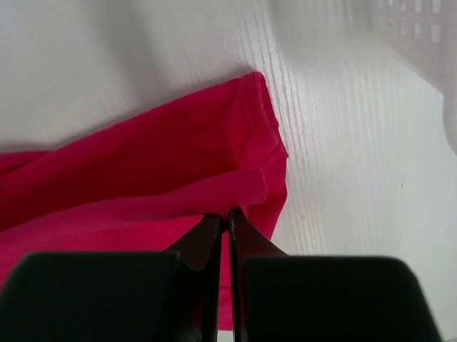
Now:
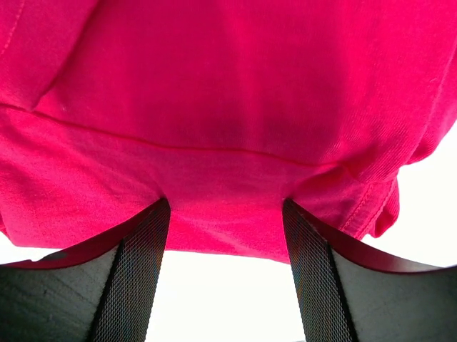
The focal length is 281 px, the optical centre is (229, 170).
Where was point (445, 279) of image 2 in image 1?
on the gripper
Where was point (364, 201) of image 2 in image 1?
moved
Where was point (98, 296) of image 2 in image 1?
on the gripper
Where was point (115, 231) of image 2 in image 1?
on the gripper
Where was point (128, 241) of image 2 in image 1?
on the gripper
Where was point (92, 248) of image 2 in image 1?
on the gripper
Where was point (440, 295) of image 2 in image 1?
on the gripper
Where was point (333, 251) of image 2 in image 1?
on the gripper
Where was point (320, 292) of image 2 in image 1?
on the gripper
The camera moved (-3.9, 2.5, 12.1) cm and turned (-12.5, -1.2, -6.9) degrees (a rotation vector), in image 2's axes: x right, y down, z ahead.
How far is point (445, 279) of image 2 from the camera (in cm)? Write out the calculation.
Same point in image 1: it moves with the camera, so can't triangulate
Estimated depth ≈ 4.1 cm
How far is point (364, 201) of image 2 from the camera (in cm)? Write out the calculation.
Same point in image 1: it moved, so can't triangulate
Estimated depth ≈ 13.4 cm
